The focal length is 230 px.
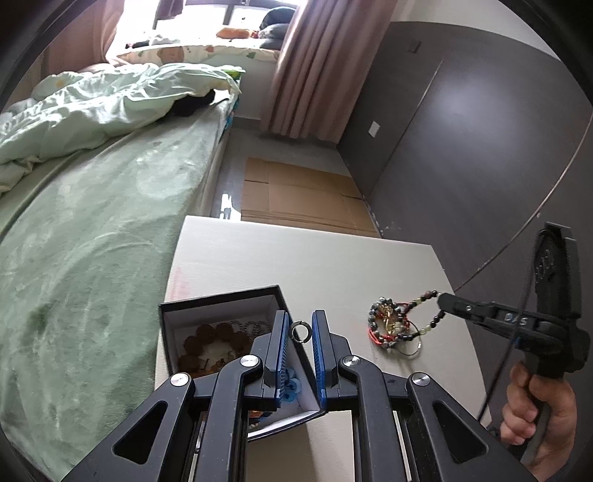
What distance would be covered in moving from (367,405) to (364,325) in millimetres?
208

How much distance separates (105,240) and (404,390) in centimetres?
32.6

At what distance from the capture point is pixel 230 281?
0.795 feet

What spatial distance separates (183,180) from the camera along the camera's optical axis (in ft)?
1.10

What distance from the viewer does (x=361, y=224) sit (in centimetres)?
109.9

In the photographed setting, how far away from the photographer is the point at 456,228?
2.131ft

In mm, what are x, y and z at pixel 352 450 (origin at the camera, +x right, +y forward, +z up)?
(53, 158, -186)

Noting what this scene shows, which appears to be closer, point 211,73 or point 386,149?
point 211,73

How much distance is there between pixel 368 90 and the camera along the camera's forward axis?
3.780ft

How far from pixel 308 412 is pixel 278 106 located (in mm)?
1538

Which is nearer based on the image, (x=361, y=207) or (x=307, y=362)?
(x=307, y=362)

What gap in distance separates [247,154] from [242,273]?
1188mm

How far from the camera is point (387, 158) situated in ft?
3.37

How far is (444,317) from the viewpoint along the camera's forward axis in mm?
292

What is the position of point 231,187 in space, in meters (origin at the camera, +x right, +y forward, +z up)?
(-0.315, 1.015, 0.333)

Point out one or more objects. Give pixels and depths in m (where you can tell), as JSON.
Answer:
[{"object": "grey wall", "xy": [463, 148], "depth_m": 0.583}, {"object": "black jewelry box", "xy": [222, 297], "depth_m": 0.171}, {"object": "brown beaded bracelet", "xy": [209, 338]}, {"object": "white tabletop", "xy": [297, 260], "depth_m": 0.287}, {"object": "small silver ring", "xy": [300, 332]}, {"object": "green blanket", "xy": [93, 241]}]

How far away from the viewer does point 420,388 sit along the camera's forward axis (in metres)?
0.06

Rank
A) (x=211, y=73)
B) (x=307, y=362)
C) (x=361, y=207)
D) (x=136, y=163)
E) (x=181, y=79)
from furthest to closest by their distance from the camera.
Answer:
(x=361, y=207) > (x=211, y=73) > (x=181, y=79) > (x=136, y=163) > (x=307, y=362)
